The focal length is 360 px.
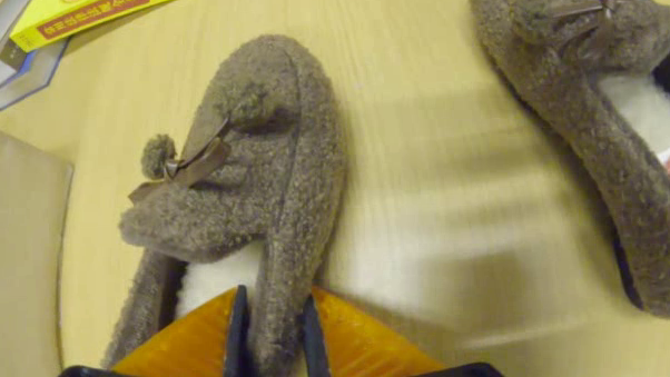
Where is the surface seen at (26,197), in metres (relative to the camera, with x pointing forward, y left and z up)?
(0.203, 0.237, -0.021)

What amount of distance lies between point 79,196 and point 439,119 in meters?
0.281

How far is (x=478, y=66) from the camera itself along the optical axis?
0.633ft

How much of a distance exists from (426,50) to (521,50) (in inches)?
3.00

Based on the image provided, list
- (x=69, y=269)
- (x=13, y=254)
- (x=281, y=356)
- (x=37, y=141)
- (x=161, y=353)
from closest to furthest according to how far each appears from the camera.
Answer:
1. (x=161, y=353)
2. (x=281, y=356)
3. (x=13, y=254)
4. (x=69, y=269)
5. (x=37, y=141)

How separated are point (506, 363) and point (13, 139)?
36.0 centimetres

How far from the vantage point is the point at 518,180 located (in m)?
0.166

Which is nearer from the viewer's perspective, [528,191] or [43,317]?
[528,191]

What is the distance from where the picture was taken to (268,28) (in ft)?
0.814

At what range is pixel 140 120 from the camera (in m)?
0.251

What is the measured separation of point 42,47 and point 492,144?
20.42 inches

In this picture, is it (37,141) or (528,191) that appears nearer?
(528,191)

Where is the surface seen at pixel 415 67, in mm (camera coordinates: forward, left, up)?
(203, -51, 82)

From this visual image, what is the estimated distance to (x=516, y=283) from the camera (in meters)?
0.149

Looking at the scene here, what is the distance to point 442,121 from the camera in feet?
0.614

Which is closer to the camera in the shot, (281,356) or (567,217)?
(281,356)

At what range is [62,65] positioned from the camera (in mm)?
334

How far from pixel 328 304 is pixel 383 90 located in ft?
0.457

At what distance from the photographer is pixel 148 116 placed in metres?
0.251

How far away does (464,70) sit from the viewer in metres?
0.194

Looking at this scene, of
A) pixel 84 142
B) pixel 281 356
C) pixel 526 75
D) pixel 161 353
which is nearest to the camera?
pixel 161 353

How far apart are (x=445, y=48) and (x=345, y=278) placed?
0.544 ft

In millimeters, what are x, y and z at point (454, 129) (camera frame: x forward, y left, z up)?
(184, -65, 34)
